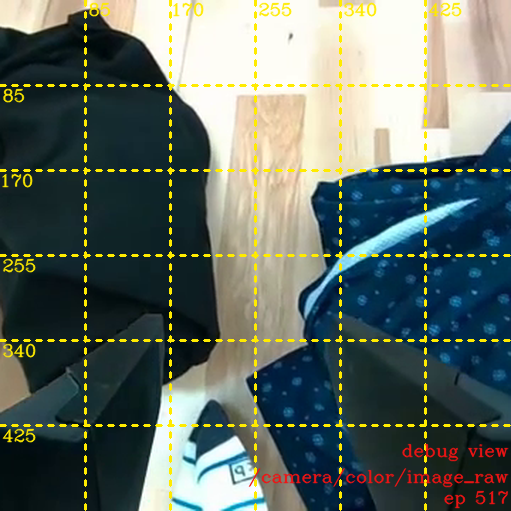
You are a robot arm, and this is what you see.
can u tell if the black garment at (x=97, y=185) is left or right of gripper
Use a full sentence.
To center on the black garment at (x=97, y=185), the arm must translate left.
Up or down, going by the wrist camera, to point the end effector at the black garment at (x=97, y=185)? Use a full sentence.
Per the wrist feed, pointing the jaws at the black garment at (x=97, y=185) needs a move up.
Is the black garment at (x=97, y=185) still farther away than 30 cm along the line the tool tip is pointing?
No.
